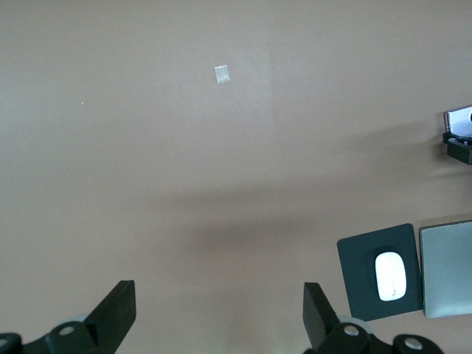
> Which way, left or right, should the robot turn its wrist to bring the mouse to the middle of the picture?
right
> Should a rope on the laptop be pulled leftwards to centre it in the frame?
yes
